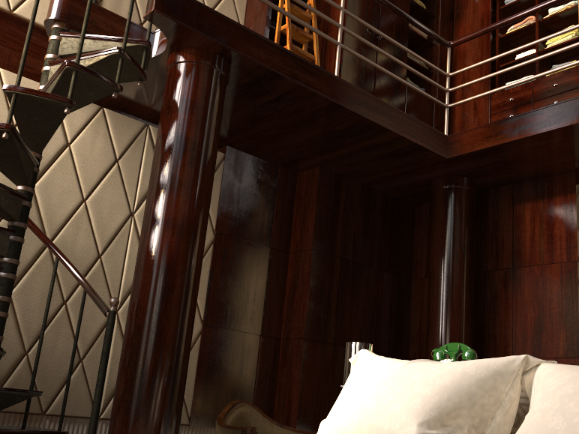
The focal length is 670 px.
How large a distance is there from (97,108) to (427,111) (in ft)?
8.68

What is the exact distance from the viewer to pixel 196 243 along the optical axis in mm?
3135

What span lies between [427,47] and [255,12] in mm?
1713

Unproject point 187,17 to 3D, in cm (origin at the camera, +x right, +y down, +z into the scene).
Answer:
(-49, -95, 318)

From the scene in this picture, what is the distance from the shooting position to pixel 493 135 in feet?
13.6

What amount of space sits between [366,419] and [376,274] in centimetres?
355

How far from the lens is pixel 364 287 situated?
482cm

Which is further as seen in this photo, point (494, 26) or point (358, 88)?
point (494, 26)

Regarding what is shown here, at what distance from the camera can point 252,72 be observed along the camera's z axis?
11.5 feet

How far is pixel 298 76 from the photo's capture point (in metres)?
3.60

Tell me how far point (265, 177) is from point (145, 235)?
170 centimetres

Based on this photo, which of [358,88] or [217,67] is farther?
[358,88]

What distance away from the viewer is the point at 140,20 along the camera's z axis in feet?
14.0

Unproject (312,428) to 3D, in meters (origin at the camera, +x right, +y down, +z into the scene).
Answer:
(0.15, 1.37, 4.30)

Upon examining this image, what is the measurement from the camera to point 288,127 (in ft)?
13.6

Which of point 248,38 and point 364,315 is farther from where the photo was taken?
point 364,315

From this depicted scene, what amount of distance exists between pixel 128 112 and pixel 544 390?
11.3 ft

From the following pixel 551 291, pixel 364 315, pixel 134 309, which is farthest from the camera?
pixel 364 315

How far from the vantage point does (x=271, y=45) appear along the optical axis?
350 cm

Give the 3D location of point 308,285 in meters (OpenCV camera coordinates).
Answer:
(0.13, 0.47, 4.48)

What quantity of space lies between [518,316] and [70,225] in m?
2.89

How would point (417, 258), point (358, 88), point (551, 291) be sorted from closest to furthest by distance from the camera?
point (358, 88) < point (551, 291) < point (417, 258)

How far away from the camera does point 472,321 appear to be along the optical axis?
14.6ft
